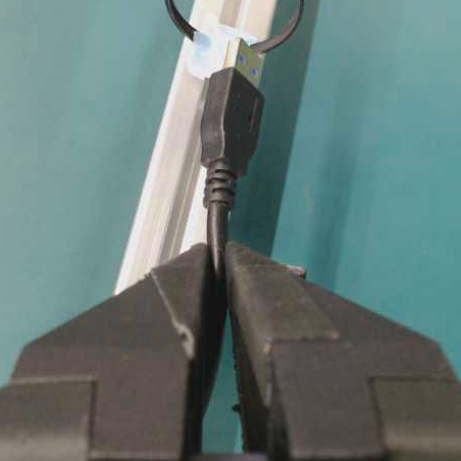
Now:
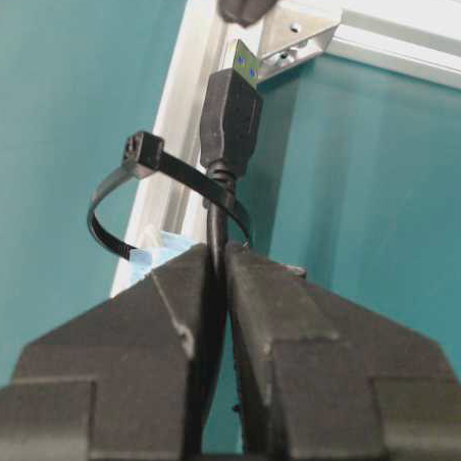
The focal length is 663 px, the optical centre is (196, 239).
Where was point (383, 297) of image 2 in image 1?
[406, 109]
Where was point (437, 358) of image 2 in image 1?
on the gripper
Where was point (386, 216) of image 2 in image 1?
[409, 45]
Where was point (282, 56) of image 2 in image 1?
out of view
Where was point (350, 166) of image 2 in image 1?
[378, 3]
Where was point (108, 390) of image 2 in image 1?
on the gripper
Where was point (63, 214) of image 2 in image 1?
[128, 29]
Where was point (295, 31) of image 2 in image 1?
out of view
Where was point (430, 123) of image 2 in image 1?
out of view
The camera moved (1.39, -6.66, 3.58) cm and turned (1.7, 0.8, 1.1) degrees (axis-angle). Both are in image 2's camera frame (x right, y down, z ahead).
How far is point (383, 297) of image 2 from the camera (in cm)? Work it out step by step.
Match in image 1: (406, 109)
Lens distortion: small
With the camera's turn undone = (406, 109) rotated by (-1.7, -0.8, -1.1) degrees = (392, 126)
Disparity in y = 126 − 297 = -171 px
Pixels from centre = 126 − 239 = -113 px
Depth = (focal length × move down − pixels from centre × move ahead) / disparity = (663 × (-6.66) − (-113) × 3.58) / (-171) = (-4415.58 − (-404.54)) / (-171) = -4011.04 / (-171) = 23.5 cm
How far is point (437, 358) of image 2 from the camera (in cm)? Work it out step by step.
Match in image 1: it moves with the camera, so can't triangulate
Depth ≈ 8.9 cm
